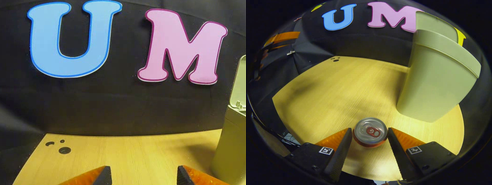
estimated depth of pixel [157, 13]:
0.447 meters
camera-to-pixel [79, 162] distance:
0.484 meters
farther from camera (pixel [142, 116] vs pixel [154, 54]):
pixel [142, 116]
pixel [60, 174] distance to camera:
0.406 meters
